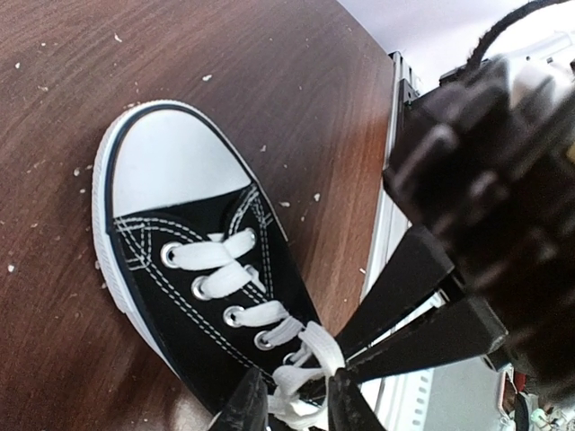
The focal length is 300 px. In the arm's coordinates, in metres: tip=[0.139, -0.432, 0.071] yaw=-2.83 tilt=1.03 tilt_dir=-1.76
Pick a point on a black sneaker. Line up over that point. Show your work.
Black sneaker: pixel (200, 271)
Going straight down, the gripper lands at: (219, 369)
Gap right in the image ≈ -0.030 m
Gap up in the image ≈ 0.038 m
Image right, in the arm's axes = (cos(yaw), sin(yaw)) = (cos(-2.83), sin(-2.83)) = (-0.952, -0.307)
Image up, in the arm's axes = (-sin(yaw), cos(yaw)) = (0.307, -0.952)
Move = gap right · image right + gap up · image up = -0.030 · (-0.952, -0.307) + 0.038 · (0.307, -0.952) = (0.040, -0.027) m
Goal = tip + move = (0.139, -0.432) + (0.040, -0.027) = (0.179, -0.459) m
Distance to move = √(0.040² + (-0.027)²) = 0.048 m
Already lined up (within 0.02 m)? 0.048 ≥ 0.02, so no
